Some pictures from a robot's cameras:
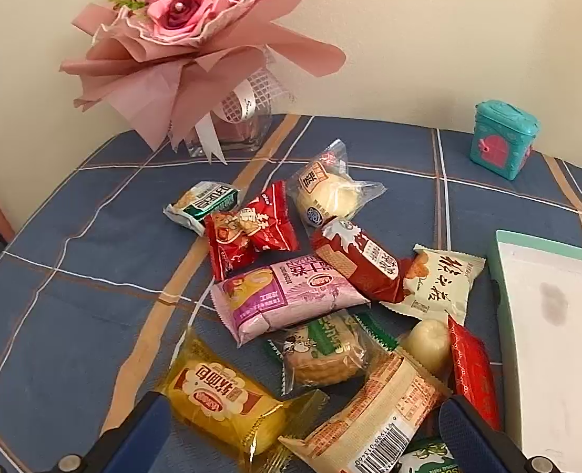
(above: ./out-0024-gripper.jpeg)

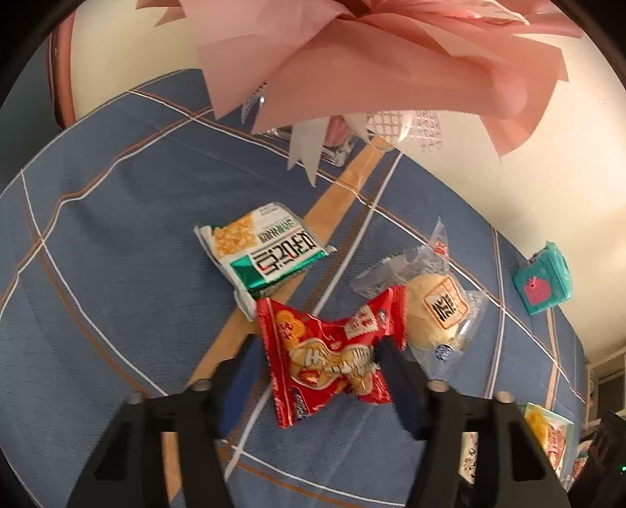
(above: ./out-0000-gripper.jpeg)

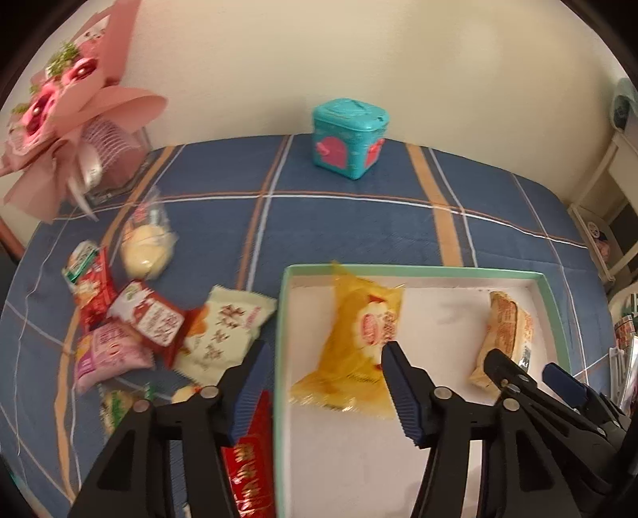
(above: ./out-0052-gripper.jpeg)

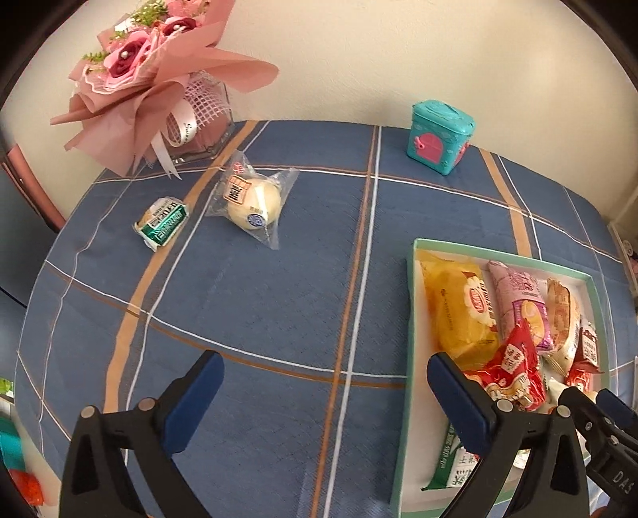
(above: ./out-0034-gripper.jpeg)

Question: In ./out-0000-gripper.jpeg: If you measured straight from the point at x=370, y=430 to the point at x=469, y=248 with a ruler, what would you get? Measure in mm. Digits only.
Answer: 237

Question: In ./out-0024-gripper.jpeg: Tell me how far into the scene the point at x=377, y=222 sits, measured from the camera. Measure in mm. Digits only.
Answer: 310

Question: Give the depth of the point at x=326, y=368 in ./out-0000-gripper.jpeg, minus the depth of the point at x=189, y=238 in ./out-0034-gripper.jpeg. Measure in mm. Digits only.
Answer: -145

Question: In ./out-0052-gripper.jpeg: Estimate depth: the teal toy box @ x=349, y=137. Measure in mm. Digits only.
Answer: 242

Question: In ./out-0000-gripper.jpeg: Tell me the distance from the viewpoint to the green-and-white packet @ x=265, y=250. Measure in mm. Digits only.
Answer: 140

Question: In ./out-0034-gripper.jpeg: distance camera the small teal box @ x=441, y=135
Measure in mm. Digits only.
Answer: 247

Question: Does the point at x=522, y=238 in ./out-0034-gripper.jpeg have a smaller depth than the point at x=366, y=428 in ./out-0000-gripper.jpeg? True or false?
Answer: False.

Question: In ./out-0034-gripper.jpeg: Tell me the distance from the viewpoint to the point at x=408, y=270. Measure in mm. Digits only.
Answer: 219

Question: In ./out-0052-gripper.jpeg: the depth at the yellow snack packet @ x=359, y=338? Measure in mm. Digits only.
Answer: 146

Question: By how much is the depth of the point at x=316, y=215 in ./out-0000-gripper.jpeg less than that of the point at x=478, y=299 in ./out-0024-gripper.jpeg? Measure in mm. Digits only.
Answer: 39

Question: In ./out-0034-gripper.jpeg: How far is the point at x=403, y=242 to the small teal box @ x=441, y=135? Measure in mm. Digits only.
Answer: 162

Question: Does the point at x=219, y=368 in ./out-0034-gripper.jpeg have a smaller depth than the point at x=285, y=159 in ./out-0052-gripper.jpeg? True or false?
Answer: True.

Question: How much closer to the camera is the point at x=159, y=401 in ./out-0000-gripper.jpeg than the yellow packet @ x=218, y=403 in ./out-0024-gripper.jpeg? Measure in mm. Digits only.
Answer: 91

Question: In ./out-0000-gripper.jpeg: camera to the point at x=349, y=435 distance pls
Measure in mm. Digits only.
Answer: 129

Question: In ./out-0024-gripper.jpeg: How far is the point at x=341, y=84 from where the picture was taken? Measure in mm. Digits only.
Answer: 475

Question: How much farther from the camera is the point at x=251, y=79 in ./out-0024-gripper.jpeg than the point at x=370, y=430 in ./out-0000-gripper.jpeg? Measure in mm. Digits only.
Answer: 205

